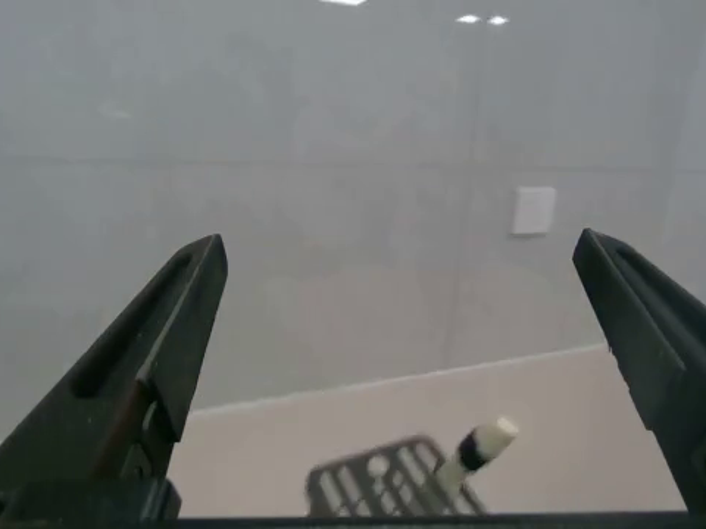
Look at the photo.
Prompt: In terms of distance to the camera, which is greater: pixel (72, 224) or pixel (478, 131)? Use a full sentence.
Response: Of pixel (72, 224) and pixel (478, 131), the camera is farther from pixel (478, 131).

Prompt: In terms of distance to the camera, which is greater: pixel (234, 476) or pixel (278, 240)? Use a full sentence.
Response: Between pixel (234, 476) and pixel (278, 240), the greater distance from the camera belongs to pixel (278, 240).

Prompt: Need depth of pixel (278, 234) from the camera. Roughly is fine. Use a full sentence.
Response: Looking through the camera, pixel (278, 234) is about 68 cm away.

